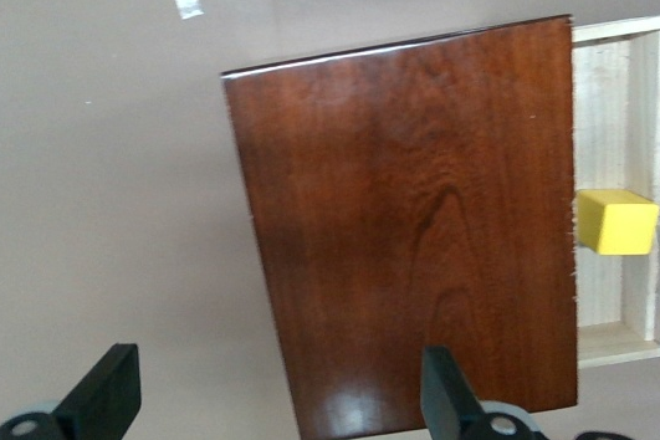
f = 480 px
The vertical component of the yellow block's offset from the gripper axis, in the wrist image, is 0.5 cm up.
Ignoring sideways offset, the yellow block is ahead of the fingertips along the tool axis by 26.4 cm.
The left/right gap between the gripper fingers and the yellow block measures 28.4 cm right.
